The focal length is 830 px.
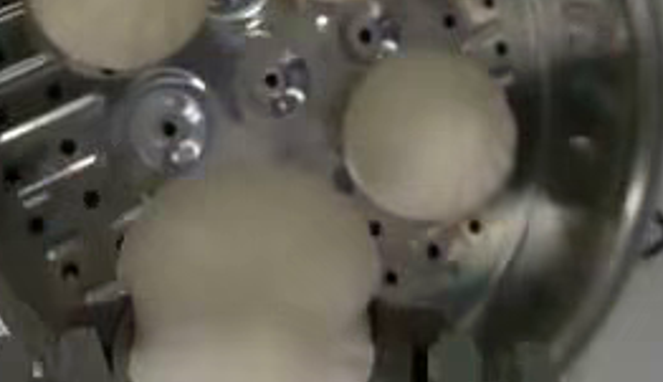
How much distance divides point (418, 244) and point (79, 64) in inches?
6.65

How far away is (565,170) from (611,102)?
0.117 feet

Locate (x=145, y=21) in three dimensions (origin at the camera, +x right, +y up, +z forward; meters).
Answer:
(-0.069, 0.063, 0.299)

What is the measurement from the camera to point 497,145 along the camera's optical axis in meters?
0.350

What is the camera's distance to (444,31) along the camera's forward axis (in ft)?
1.292

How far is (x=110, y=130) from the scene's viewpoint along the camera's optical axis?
334mm

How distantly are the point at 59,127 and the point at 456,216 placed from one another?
173 millimetres

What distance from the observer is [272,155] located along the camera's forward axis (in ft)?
1.187

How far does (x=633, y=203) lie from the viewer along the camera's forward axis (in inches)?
13.45

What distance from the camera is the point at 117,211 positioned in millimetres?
335

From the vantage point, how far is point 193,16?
315 millimetres

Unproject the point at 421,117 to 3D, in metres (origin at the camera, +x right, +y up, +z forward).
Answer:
(0.035, 0.030, 0.346)

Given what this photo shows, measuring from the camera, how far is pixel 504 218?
388mm

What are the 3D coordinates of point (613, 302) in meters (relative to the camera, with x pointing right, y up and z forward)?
(0.105, -0.041, 0.336)

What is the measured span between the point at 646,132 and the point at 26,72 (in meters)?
0.248

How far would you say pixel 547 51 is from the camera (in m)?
0.386
